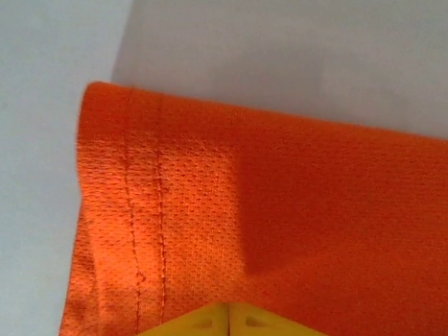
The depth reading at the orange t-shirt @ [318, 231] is 3.8 inches.
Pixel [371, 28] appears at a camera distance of 3.5 inches.
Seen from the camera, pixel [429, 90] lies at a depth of 3.6 inches.
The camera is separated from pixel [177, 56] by 3.7 inches.
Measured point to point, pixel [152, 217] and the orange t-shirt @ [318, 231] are 1.6 inches apart.
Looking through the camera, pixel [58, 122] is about 4.0 inches away.
